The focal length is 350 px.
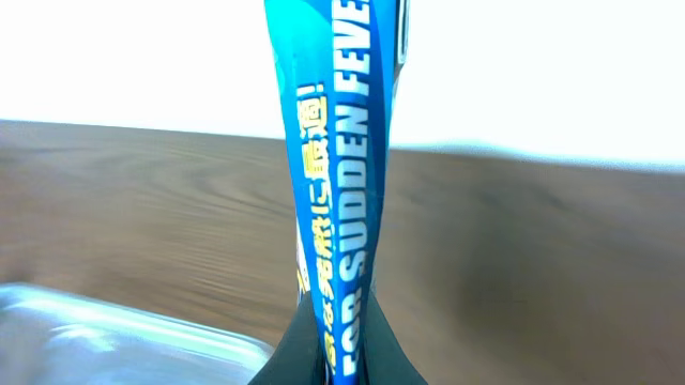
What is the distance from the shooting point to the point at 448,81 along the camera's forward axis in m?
0.42

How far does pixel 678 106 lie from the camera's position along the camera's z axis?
38.2cm

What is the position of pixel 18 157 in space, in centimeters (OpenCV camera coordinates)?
(-61.0, -6.3, 65.4)

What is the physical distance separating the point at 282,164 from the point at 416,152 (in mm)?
207

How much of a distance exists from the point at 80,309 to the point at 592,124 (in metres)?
0.68

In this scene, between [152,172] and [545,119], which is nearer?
[545,119]

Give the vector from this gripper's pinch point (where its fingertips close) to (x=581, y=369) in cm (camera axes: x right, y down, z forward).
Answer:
(22.7, 13.3, 22.7)

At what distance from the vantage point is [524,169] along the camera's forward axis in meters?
0.47

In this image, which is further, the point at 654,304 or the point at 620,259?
the point at 620,259

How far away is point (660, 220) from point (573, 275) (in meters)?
0.13

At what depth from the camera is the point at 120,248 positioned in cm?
48.8

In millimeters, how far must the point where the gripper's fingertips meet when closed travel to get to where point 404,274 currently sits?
325

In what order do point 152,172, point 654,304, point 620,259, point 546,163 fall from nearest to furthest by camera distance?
point 654,304, point 620,259, point 546,163, point 152,172

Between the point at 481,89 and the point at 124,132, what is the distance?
627 mm

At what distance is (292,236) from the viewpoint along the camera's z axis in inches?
18.08

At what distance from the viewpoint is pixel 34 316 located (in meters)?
0.44

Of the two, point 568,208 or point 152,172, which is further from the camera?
point 152,172

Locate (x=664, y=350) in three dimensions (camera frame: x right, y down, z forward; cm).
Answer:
(30.3, 14.9, 32.3)

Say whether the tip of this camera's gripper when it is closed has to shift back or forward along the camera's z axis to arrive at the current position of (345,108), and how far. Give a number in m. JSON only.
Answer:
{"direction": "back", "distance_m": 0.040}

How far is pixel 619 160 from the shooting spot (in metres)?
0.45

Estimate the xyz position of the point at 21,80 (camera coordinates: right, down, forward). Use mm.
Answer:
(-582, -202, 631)

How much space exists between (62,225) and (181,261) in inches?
9.21

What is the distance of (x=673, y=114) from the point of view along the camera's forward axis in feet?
1.28

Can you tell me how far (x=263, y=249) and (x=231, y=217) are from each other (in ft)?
0.26

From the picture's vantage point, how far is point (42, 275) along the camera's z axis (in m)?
0.48

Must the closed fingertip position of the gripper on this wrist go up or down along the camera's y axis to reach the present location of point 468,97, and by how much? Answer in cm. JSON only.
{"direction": "up", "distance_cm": 15.2}

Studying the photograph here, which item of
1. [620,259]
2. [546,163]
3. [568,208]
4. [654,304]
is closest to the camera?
[654,304]
